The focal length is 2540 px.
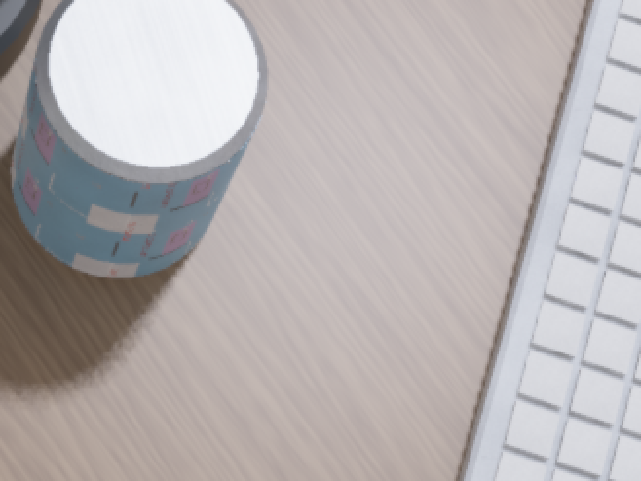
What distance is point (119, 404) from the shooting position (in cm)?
87.2

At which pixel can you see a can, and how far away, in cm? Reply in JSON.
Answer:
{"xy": [135, 119], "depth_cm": 78.7}

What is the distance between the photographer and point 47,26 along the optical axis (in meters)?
0.794

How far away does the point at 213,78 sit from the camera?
0.796m

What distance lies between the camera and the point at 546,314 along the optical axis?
0.893m

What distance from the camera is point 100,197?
806 millimetres

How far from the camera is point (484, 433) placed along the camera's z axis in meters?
0.879
